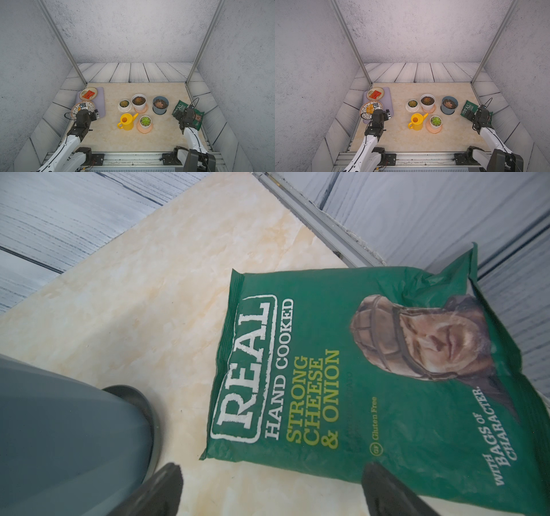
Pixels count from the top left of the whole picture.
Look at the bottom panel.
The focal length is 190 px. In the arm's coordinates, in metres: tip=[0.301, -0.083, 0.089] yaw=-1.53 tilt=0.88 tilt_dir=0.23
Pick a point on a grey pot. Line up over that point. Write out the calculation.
Grey pot: at (59, 433)
Where the gripper would land: (289, 457)
Offset right in the image ≈ -0.132 m
Offset up in the image ≈ 0.013 m
Image right, in the arm's axes = (cos(yaw), sin(yaw)) = (cos(-1.53), sin(-1.53)) = (0.041, -0.999)
Image up, in the arm's axes = (-sin(yaw), cos(yaw)) = (0.999, 0.041)
Move = offset right × image right + offset up × image up = -0.132 × (0.041, -0.999) + 0.013 × (0.999, 0.041) = (0.008, 0.132) m
Goal = tip + move = (0.301, -0.083) + (0.008, 0.132) = (0.309, 0.049) m
Length of the move = √(0.008² + 0.132²) = 0.132 m
Already lined up (within 0.02 m)? 0.132 ≥ 0.02, so no
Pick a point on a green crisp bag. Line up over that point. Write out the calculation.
Green crisp bag: at (356, 365)
Where the gripper would land: (289, 457)
Offset right in the image ≈ 0.057 m
Offset up in the image ≈ 0.062 m
Image right, in the arm's axes = (cos(yaw), sin(yaw)) = (cos(-1.53), sin(-1.53)) = (0.041, -0.999)
Image up, in the arm's axes = (-sin(yaw), cos(yaw)) = (0.999, 0.041)
Move = offset right × image right + offset up × image up = 0.057 × (0.041, -0.999) + 0.062 × (0.999, 0.041) = (0.064, -0.054) m
Goal = tip + move = (0.301, -0.083) + (0.064, -0.054) = (0.365, -0.137) m
Length of the move = √(0.064² + (-0.054)²) = 0.084 m
Already lined up (within 0.02 m)? 0.084 ≥ 0.02, so no
